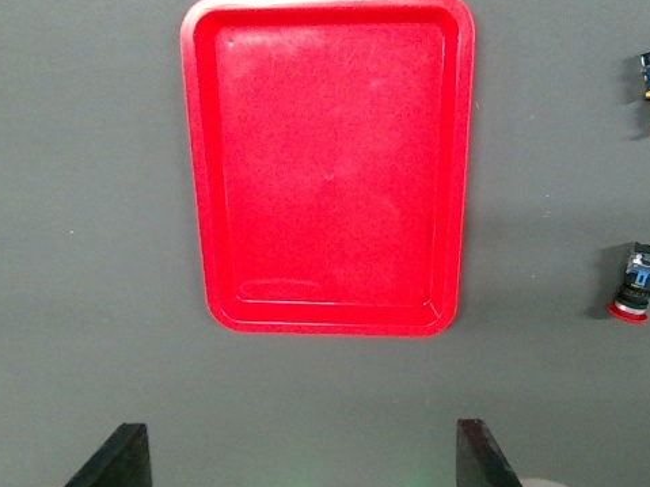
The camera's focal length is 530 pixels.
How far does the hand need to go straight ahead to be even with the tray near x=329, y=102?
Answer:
36.4cm
